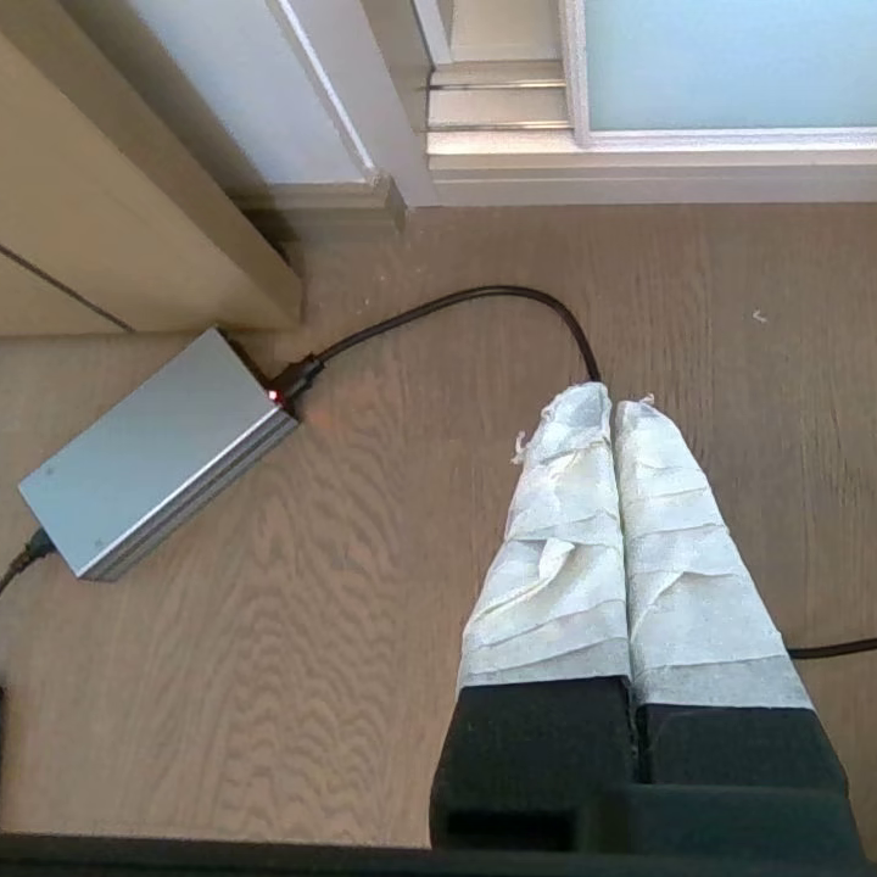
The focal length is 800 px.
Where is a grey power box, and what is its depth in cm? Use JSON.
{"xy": [200, 422], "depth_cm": 67.6}
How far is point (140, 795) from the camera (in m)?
0.666
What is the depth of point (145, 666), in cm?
69.0
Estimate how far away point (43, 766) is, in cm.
67.8
